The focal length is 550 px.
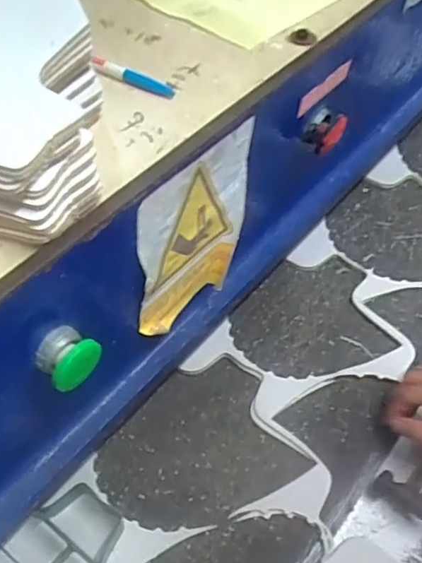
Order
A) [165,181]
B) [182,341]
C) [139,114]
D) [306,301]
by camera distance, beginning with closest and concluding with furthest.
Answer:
[165,181] → [139,114] → [182,341] → [306,301]

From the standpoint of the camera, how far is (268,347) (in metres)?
0.670

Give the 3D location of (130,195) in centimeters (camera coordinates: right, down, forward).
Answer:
(-5.1, -5.3, 34.9)

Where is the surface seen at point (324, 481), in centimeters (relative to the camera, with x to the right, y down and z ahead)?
(11.7, 20.7, 56.6)

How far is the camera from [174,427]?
0.596m

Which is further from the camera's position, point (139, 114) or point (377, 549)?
point (377, 549)

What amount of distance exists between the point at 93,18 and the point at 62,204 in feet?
0.822

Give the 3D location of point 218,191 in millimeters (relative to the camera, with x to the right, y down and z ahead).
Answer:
(5, -70, 441)

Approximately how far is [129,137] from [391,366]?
0.428 metres

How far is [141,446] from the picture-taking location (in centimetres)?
57.8

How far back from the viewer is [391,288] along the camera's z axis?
0.735 m

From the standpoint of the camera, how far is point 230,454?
58.2 centimetres

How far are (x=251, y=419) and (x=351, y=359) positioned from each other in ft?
0.488

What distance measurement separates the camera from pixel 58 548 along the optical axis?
1.623 ft

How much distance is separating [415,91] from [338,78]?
0.279 meters

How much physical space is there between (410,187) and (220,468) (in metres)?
0.531

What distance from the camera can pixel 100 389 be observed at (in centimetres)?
46.2

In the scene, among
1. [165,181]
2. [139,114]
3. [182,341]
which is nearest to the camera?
[165,181]

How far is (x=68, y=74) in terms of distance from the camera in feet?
1.133

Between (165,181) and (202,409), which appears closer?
(165,181)

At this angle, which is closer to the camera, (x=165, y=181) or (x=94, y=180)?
(x=94, y=180)

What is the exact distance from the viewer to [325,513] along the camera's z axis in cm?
54.9

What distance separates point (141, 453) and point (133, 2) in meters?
0.433
